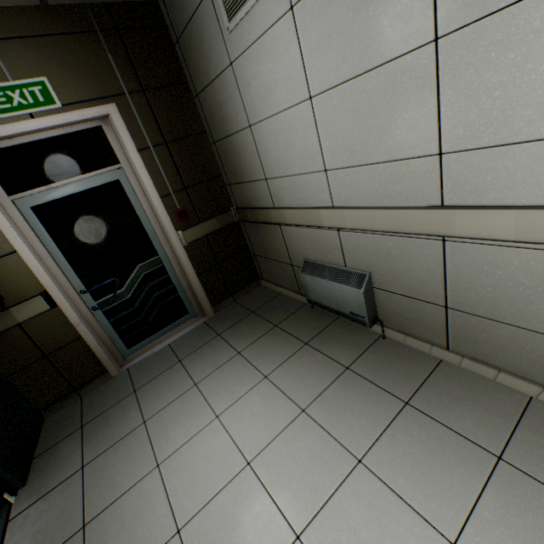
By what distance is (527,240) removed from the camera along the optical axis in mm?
1259

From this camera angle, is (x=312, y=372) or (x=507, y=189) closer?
(x=507, y=189)

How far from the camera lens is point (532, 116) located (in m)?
1.09

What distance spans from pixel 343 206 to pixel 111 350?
117 inches

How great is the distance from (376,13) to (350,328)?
223 centimetres

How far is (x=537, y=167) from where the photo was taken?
3.77 feet

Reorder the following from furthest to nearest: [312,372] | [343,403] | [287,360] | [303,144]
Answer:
[287,360] → [312,372] → [303,144] → [343,403]

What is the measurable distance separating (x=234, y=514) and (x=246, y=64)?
10.2 feet

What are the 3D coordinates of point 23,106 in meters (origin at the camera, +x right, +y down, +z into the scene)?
(-2.08, -1.38, 2.28)

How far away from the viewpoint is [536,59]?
1.01 metres

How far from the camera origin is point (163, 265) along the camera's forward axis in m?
3.34

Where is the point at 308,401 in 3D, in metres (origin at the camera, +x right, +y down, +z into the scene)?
(0.28, 0.98, 2.05)

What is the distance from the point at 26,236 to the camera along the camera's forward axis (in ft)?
8.34

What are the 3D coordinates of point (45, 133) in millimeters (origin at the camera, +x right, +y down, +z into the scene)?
(-2067, -1268, 2482)

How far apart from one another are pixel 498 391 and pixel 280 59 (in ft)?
8.60

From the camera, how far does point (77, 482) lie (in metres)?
2.04

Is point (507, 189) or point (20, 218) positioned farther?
point (20, 218)

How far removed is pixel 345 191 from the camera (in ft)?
6.57

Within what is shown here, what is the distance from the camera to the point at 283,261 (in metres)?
3.22

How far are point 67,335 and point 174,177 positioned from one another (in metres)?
2.00

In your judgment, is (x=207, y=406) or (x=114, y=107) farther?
(x=114, y=107)

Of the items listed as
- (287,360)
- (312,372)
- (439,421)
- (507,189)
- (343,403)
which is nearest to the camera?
(507,189)

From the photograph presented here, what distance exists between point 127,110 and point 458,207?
3014 millimetres
